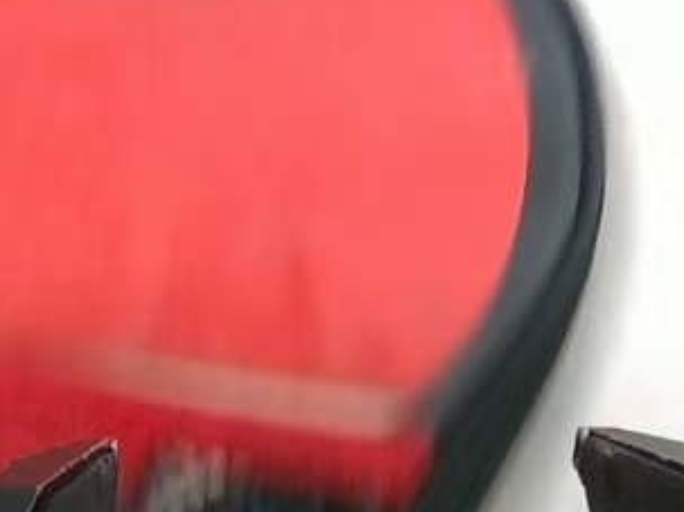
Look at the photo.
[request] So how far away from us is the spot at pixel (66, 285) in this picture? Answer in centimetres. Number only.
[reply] 15.7
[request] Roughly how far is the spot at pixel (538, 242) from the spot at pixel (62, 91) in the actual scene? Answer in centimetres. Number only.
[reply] 9.6
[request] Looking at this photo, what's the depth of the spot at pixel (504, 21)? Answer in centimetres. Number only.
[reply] 18.1
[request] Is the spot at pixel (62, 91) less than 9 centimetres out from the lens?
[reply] no
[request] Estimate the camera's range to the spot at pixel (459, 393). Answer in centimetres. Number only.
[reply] 14.7
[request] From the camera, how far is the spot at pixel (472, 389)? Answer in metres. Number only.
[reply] 0.148
